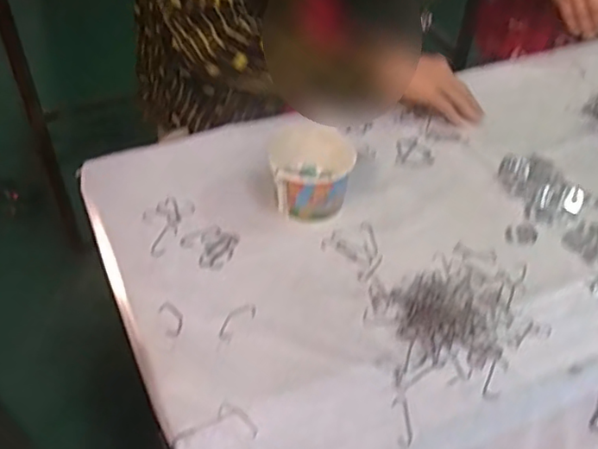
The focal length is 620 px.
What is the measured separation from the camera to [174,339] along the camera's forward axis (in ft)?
1.90

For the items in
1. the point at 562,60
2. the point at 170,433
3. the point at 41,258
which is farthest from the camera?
the point at 41,258

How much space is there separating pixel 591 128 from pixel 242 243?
525 millimetres

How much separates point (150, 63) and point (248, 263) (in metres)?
0.51

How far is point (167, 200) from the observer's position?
70.3 cm

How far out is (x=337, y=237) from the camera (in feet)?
2.22

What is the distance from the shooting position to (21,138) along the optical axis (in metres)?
1.87

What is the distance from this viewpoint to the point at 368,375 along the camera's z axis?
56.2 centimetres

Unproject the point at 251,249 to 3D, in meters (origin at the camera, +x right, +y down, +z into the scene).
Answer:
(-0.051, 0.027, 0.660)

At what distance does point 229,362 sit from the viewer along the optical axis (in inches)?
22.21

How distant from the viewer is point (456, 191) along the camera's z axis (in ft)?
2.44

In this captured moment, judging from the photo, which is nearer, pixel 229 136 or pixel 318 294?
pixel 318 294

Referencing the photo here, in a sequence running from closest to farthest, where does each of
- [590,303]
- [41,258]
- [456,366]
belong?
1. [456,366]
2. [590,303]
3. [41,258]

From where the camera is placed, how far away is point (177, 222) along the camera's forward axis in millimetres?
682

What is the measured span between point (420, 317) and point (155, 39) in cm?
62.1

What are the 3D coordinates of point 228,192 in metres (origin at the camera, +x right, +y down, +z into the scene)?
(-0.082, -0.037, 0.713)

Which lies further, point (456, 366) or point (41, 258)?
point (41, 258)

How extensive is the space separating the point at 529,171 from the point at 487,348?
278 millimetres

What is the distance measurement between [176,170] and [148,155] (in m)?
0.05

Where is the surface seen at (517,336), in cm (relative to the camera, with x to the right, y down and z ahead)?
(21.3, 10.9, 60.3)

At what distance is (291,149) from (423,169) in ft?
0.57

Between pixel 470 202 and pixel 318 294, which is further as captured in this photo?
pixel 470 202

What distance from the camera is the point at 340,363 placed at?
1.867ft
